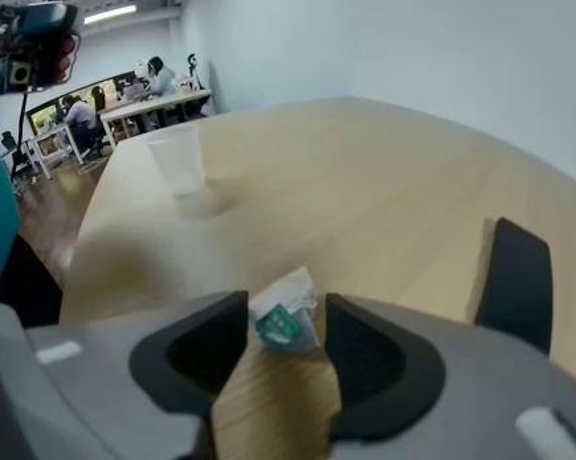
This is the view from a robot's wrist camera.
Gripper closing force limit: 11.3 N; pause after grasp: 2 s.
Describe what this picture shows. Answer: A gripper with dark fingers is around a small crumpled white and green item over a pale wooden table, with a translucent cup and a dark object on the table and people working at desks in the background.
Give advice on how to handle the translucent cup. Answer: Grip it gently so its thin-looking sides don't get squashed.
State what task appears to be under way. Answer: A gripper is picking up or holding a small crumpled white and green item at a wooden table.
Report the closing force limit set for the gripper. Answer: 11.3 N
depth from camera for the pale wooden tabletop at pixel (387, 200)
(Unit: m) Roughly is fine. Answer: 0.22 m
Camera distance of the spot at pixel (270, 370)? (Unit: m) Roughly is fine. Answer: 0.11 m
